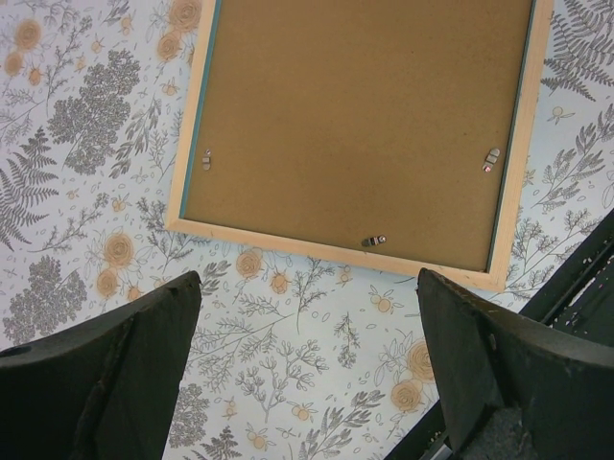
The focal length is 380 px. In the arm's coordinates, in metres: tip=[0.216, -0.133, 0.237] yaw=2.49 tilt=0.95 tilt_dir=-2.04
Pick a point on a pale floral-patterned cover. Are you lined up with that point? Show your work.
Pale floral-patterned cover: pixel (310, 364)
Where the gripper would land if lowered vertically: (363, 265)
Error right in the image ≈ -0.056 m
Error up in the image ≈ -0.101 m
Image right, in the arm's axes = (cos(yaw), sin(yaw)) = (cos(2.49), sin(2.49)) = (-0.795, 0.606)
Image up, in the arm's axes = (-sin(yaw), cos(yaw)) = (-0.606, -0.795)
Move = error right * image right + error up * image up = -0.056 * (-0.795, 0.606) + (-0.101) * (-0.606, -0.795) = (0.106, 0.046) m
Target = tip + move = (0.216, -0.133) + (0.106, 0.046) = (0.322, -0.087) m
Length of the move = sqrt(0.106^2 + 0.046^2) = 0.116 m
Lined up (within 0.02 m)? 0.116 >= 0.02, so no
